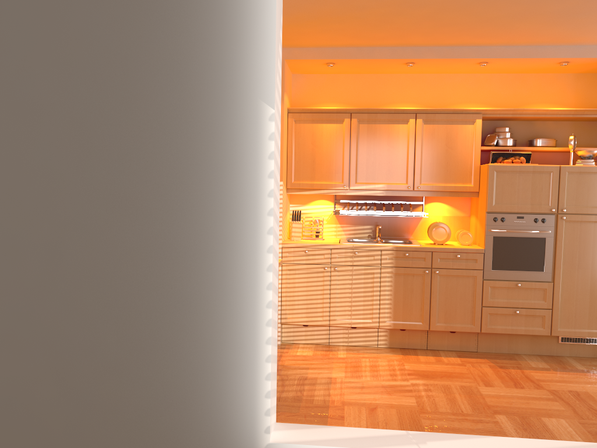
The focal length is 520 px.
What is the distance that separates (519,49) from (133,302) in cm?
428

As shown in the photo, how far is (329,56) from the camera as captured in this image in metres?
4.57

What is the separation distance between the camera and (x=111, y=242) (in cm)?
117

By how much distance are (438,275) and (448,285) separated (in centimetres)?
12

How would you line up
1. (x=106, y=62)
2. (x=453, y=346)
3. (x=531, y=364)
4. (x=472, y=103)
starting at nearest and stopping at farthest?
(x=106, y=62)
(x=531, y=364)
(x=453, y=346)
(x=472, y=103)

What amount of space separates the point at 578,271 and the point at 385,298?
1684 millimetres

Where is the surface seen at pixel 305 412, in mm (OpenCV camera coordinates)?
(44, 1235, 3386)

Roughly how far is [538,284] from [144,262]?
13.7ft

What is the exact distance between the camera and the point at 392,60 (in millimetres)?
4588

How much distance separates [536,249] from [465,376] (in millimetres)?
1310

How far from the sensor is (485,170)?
4.58 metres

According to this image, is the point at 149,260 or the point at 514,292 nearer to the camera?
the point at 149,260

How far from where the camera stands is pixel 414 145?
484cm

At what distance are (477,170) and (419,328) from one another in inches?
60.8

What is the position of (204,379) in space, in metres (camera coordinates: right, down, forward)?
(-0.21, 0.35, 1.17)

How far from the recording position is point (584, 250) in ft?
14.7

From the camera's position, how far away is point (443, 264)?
4594 millimetres

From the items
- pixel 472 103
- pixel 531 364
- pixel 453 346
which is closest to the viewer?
pixel 531 364

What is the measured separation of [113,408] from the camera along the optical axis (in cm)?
120

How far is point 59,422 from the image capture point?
1.22 m

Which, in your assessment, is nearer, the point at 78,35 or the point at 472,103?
the point at 78,35

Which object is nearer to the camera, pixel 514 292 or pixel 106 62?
pixel 106 62

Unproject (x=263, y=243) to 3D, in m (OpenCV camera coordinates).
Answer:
(-0.08, 0.04, 1.14)
